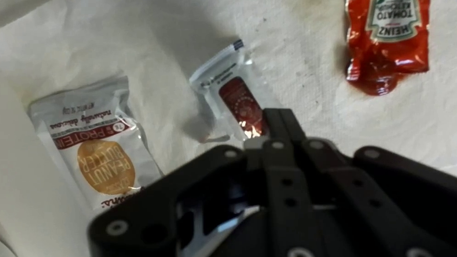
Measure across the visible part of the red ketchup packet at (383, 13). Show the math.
Real span ~ 4.1 cm
Edges: (345, 11), (429, 16)
Span in pixels = sqrt((429 - 345)**2 + (16 - 11)**2) = 84 px
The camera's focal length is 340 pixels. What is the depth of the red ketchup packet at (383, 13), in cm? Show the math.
Depth = focal length * real span / span in pixels = 340 * 4.1 / 84 = 16.6 cm
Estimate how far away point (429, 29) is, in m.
0.172
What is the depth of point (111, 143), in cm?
20.8
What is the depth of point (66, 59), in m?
0.199
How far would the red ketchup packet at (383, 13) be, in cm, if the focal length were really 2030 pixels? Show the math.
Depth = focal length * real span / span in pixels = 2030 * 4.1 / 84 = 99.1 cm
